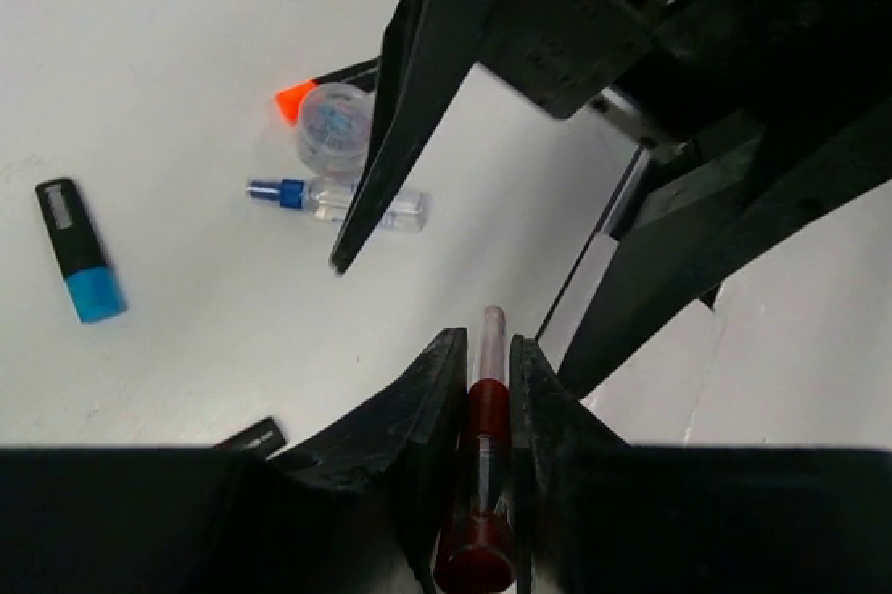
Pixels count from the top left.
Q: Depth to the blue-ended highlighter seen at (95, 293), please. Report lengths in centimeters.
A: That's 42.3 cm.
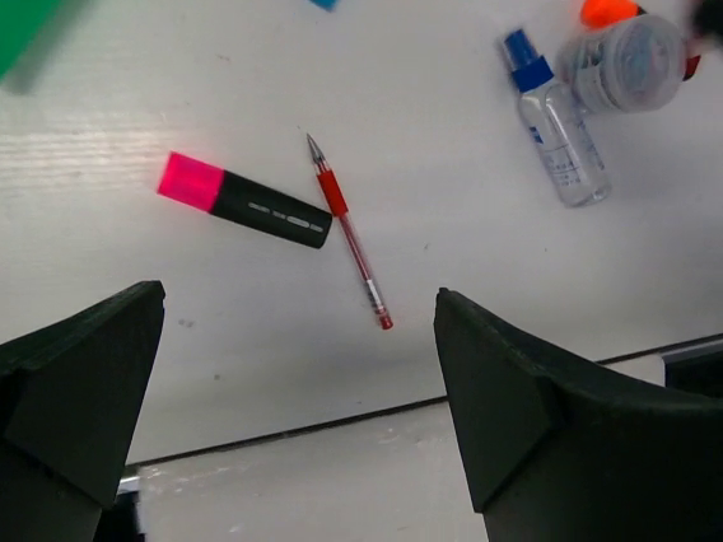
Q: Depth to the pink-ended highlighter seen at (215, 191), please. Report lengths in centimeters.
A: That's 28.5 cm.
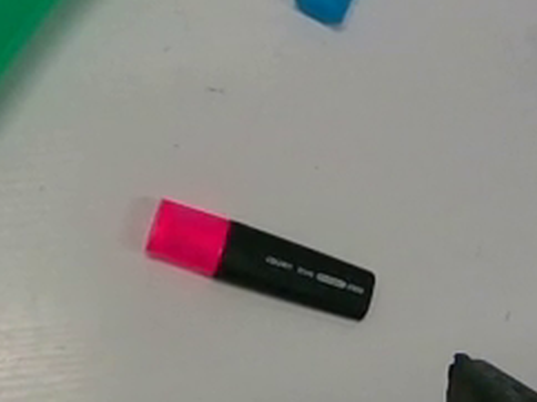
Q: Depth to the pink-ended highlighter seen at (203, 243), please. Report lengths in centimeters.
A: That's 38.1 cm.
